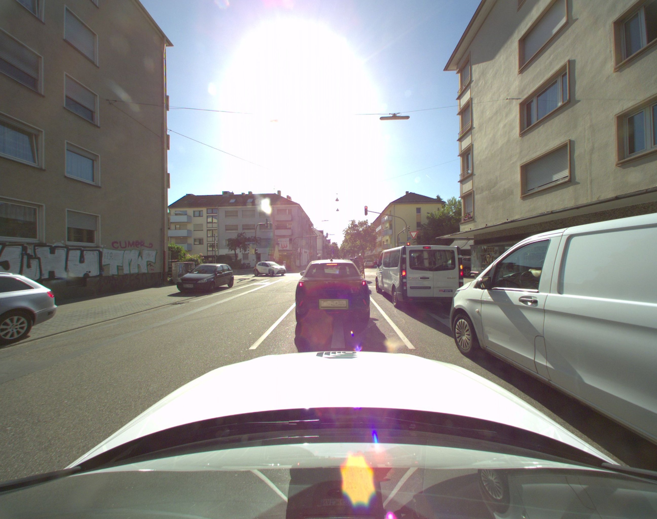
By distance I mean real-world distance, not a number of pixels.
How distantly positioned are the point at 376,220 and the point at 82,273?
6191 cm

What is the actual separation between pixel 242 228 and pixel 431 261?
46.8 m

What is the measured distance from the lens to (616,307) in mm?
1814

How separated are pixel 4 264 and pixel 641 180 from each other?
63.1 ft

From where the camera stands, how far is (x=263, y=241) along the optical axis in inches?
1911

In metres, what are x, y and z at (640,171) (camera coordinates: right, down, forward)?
(8.30, -2.31, 6.64)

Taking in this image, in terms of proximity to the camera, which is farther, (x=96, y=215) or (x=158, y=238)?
(x=158, y=238)

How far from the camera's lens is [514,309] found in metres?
2.84

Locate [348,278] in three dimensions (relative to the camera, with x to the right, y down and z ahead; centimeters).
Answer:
(35, 47, 562)

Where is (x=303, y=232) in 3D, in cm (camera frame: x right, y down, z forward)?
(-663, -551, 5433)

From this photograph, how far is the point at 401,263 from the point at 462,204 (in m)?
11.7

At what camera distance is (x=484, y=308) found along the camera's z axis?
3421 millimetres

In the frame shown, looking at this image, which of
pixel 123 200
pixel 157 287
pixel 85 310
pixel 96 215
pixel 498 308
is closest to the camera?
pixel 498 308

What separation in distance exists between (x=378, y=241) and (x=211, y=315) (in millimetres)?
56117

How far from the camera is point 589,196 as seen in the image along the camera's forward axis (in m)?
8.00

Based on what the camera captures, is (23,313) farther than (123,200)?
No

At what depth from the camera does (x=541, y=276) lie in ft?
8.43

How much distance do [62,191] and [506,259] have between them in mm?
14895

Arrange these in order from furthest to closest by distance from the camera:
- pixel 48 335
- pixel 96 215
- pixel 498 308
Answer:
1. pixel 96 215
2. pixel 48 335
3. pixel 498 308

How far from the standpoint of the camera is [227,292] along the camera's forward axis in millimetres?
12332

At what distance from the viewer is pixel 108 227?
463 inches

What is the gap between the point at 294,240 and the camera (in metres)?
47.8
